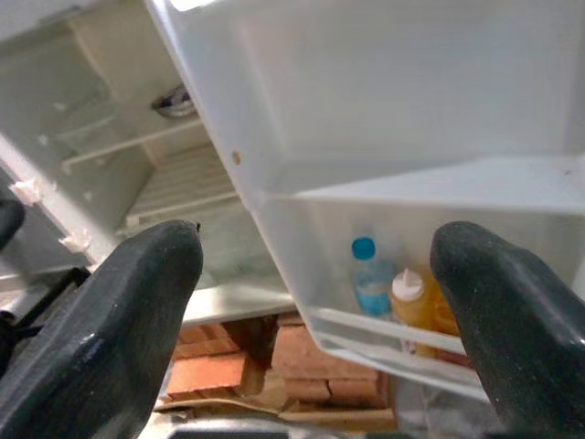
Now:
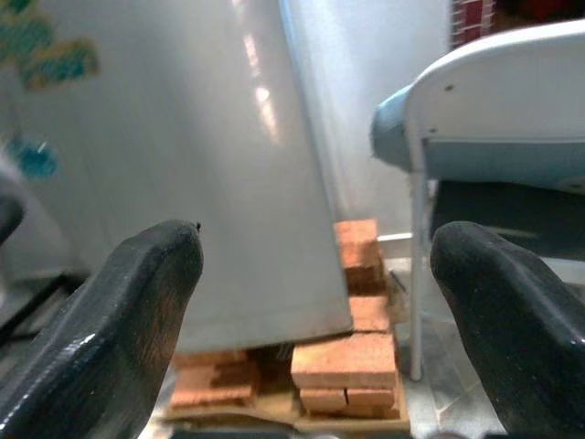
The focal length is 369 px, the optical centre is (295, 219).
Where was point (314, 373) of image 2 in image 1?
[295, 366]
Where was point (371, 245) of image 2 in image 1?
hidden
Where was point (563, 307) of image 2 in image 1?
on the gripper
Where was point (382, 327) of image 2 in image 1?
hidden
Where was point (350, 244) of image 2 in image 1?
hidden
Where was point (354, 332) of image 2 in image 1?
hidden
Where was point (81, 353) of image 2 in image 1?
on the gripper
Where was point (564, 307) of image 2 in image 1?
on the gripper
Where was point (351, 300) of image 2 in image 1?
hidden
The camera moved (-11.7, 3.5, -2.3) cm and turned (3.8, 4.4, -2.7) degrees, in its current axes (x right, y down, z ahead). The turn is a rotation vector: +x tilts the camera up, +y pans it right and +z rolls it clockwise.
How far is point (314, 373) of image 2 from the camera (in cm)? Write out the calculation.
In image 1: (295, 366)
Lens distortion: small
Corrected for the turn = (295, 366) rotated by (-3.8, -4.4, 2.7) degrees = (258, 395)
Disparity in x = 258 - 314 = -56 px
Pixels from centre = 258 - 295 = -37 px
Depth = (focal length * move right - pixels from centre * move ahead) / disparity = (369 * (-11.7) - (-37) * (-2.3)) / (-56) = (-4317.3 - 85.1) / (-56) = -4402.4 / (-56) = 78.6 cm
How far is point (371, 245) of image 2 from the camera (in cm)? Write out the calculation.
In image 1: hidden, so can't triangulate
Estimated depth: about 101.9 cm
